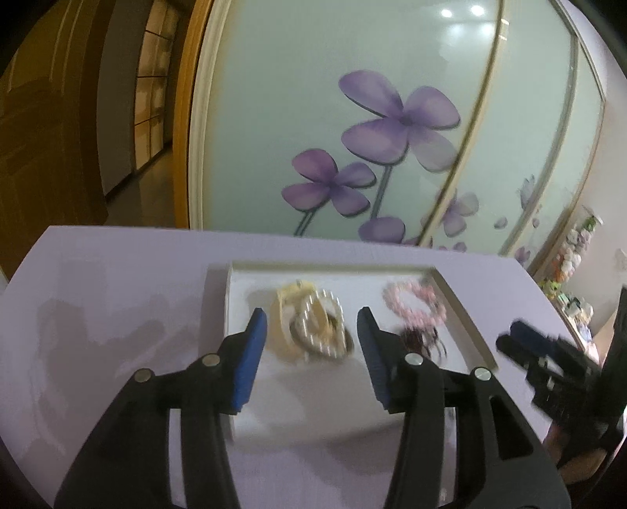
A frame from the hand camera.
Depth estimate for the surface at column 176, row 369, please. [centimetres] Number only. 17.0
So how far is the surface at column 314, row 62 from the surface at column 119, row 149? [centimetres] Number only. 202.6
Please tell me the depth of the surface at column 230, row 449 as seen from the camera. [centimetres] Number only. 13.1
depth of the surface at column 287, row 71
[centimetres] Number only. 44.5
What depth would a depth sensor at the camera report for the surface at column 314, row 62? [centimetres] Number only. 43.8
